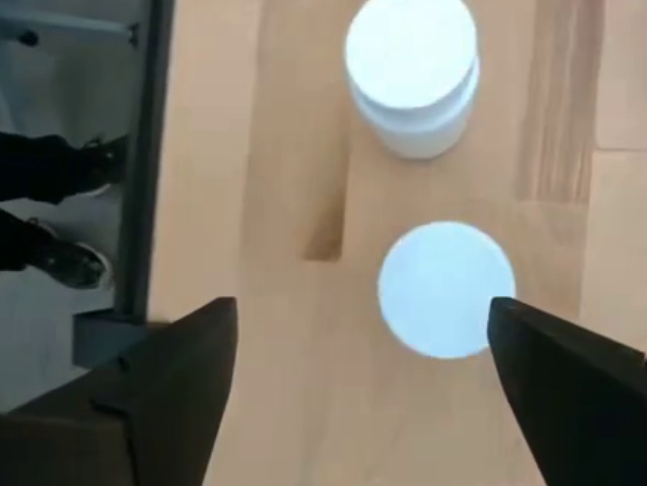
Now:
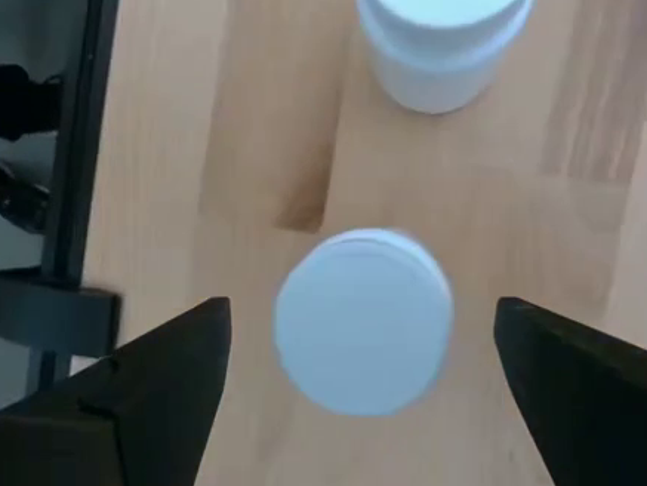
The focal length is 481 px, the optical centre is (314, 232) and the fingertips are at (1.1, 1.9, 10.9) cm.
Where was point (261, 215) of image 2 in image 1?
[289, 251]
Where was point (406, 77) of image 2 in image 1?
[396, 138]
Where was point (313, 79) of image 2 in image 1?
[325, 138]
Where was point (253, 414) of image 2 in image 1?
[292, 415]
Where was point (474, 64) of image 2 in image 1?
[445, 124]
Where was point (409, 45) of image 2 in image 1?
[392, 118]
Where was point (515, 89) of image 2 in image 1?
[489, 133]
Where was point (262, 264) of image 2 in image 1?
[294, 290]
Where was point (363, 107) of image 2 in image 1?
[367, 157]
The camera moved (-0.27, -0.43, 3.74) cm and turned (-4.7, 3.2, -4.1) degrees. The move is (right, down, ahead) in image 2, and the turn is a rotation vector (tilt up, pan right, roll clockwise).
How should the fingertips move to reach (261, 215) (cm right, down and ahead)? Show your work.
Same point in image 1: (289, 251)
Lens distortion: small
Corrected for the turn = (289, 251) rotated by (4.7, -3.2, 4.1) degrees = (262, 209)
Disparity in y = 209 - 215 = -6 px, too small to triangulate
Depth by eye ≈ 17.2 cm
Right of the camera = (x - centre x) · depth / focal length = (261 - 314) · 17.2 / 481 = -1.9 cm
Down from the camera = (y - centre y) · depth / focal length = (215 - 232) · 17.2 / 481 = -0.6 cm
From the fingertips = (right, down, depth) - fingertips = (-1.9, -0.6, 17.2) - (1.1, 1.9, 10.9) = (-3.0, -2.5, 6.3) cm
Between the fingers? no
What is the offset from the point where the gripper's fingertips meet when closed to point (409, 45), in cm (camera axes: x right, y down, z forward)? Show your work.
Same point in image 1: (392, 118)
Lens distortion: small
Corrected for the turn = (392, 118) rotated by (4.7, -3.2, 4.1) degrees = (376, 82)
Disparity in y = 82 - 45 = 37 px
Pixels from centre = 82 - 232 = -150 px
Depth = (focal length · move down - pixels from centre · move ahead) / disparity = (481 · (-0.43) - (-150) · 3.74) / 37 = (-206.83 - (-561)) / 37 = 354.17 / 37 = 9.6 cm
Right of the camera = (x - centre x) · depth / focal length = (409 - 314) · 9.6 / 481 = 1.9 cm
Down from the camera = (y - centre y) · depth / focal length = (45 - 232) · 9.6 / 481 = -3.7 cm
From the fingertips = (right, down, depth) - fingertips = (1.9, -3.7, 9.6) - (1.1, 1.9, 10.9) = (0.8, -5.6, -1.3) cm
Between the fingers? no
